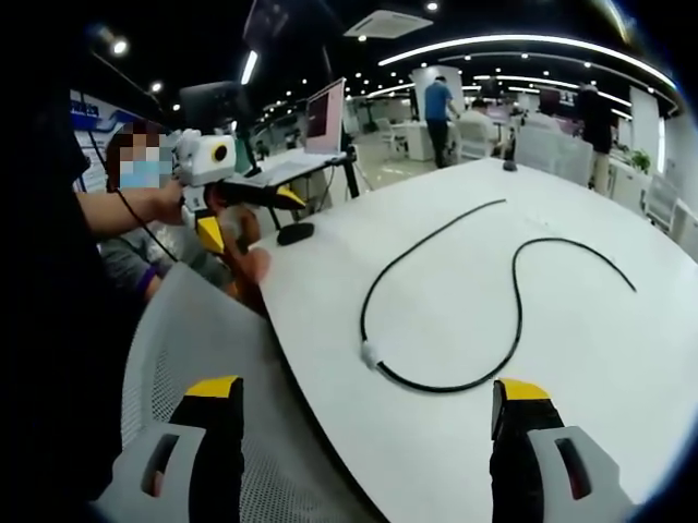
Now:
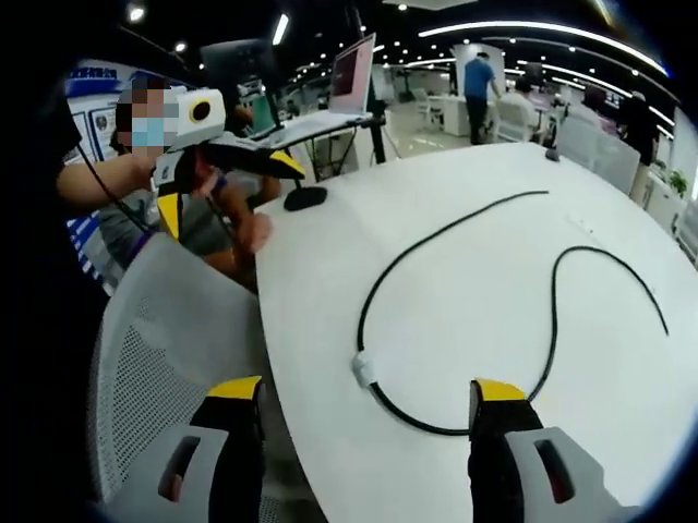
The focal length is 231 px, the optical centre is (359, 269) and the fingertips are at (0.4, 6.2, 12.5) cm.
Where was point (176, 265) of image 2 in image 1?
[196, 292]
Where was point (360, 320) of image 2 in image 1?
[361, 320]
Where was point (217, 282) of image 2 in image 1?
[232, 308]
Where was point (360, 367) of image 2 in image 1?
[367, 353]
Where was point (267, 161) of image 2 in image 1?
[274, 197]
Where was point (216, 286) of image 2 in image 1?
[231, 311]
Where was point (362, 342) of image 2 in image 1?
[365, 335]
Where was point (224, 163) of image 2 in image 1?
[235, 199]
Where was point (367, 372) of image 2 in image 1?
[373, 355]
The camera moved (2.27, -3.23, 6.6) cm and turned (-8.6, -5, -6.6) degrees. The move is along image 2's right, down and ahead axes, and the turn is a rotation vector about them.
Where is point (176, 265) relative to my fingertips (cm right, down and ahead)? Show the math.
Match in image 1: (196, 292)
Lens distortion: too large to triangulate
Depth by eye: about 22.6 cm
Right of the camera: about -23.4 cm
Down from the camera: about -0.6 cm
Offset = (right, down, depth) - fingertips = (-23.4, -0.6, 22.6) - (0.4, 6.2, 12.5) = (-23.8, -6.8, 10.1) cm
Between the fingers? no
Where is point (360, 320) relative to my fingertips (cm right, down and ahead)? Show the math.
Match in image 1: (361, 320)
Lens distortion: small
Without the rotation = (361, 320) rotated by (8.6, 5, 6.6) degrees = (377, 286)
Disparity in y = 286 - 320 = -34 px
Pixels from centre = 286 - 269 = 17 px
Depth = (focal length * move down - pixels from centre * move ahead) / disparity = (231 * (-3.23) - 17 * 6.6) / (-34) = (-746.13 - 112.2) / (-34) = -858.33 / (-34) = 25.2 cm
Right of the camera = (x - centre x) * depth / focal length = (360 - 359) * 25.2 / 231 = 0.1 cm
Down from the camera = (y - centre y) * depth / focal length = (320 - 269) * 25.2 / 231 = 5.6 cm
Offset = (right, down, depth) - fingertips = (0.1, 5.6, 25.2) - (0.4, 6.2, 12.5) = (-0.3, -0.6, 12.7) cm
Between the fingers? no
